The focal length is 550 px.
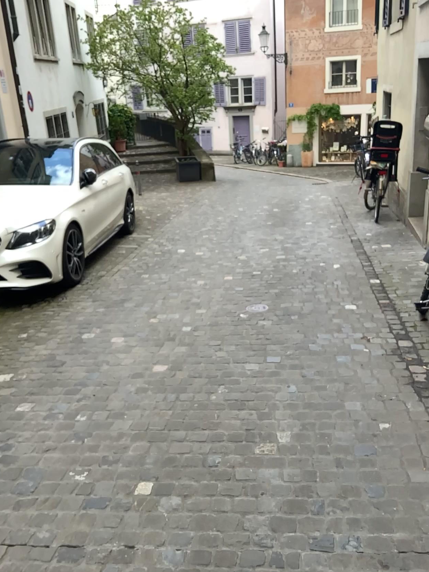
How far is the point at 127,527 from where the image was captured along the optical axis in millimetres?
2202

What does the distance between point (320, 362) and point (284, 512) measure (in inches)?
57.0

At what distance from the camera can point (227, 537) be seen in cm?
211

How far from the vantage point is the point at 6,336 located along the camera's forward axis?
442 centimetres

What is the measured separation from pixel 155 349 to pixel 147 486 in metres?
1.57

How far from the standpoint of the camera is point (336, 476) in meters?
2.42

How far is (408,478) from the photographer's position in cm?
237

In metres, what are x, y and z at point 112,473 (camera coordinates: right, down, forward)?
(-0.47, 0.87, 2.56)

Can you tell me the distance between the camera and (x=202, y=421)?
2.94 metres

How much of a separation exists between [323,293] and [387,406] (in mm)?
2055

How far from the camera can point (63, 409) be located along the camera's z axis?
3.19m

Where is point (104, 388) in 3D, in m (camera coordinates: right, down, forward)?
(-0.68, 0.63, 3.41)

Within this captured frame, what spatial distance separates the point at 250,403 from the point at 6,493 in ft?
4.34

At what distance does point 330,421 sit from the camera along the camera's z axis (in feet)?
9.35

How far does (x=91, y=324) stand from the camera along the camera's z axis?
4.53 m

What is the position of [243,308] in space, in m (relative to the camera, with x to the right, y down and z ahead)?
(0.25, 0.19, 4.68)

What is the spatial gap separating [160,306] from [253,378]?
1.66m

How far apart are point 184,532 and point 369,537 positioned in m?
0.70
